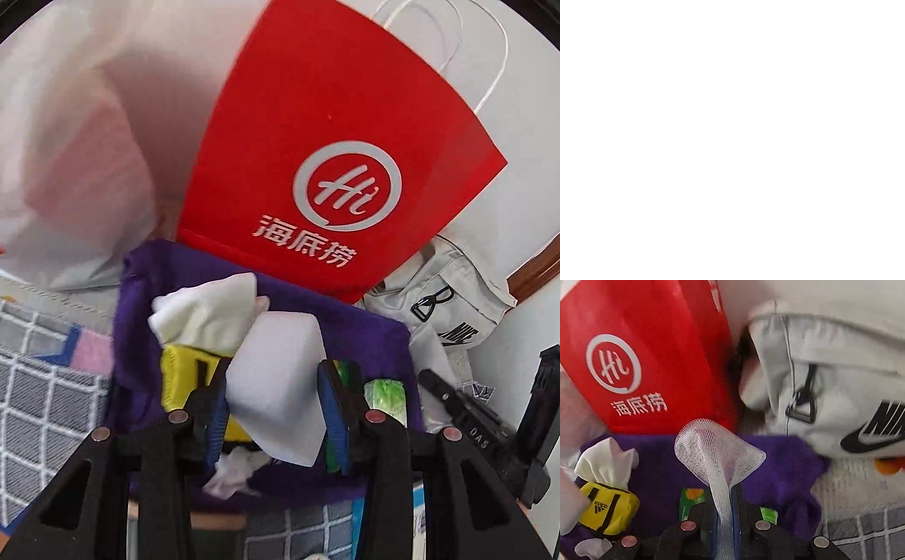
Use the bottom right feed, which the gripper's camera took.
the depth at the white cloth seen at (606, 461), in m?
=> 0.217 meters or so.
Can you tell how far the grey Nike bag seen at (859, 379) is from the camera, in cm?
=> Approximately 14.7 centimeters.
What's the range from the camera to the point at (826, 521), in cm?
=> Estimated at 16.1 centimeters.
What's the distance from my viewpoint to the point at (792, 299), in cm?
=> 22.0 centimeters from the camera.
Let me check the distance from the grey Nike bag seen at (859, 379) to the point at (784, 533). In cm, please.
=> Estimated: 15.3 centimeters.
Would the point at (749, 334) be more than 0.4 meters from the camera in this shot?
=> nope
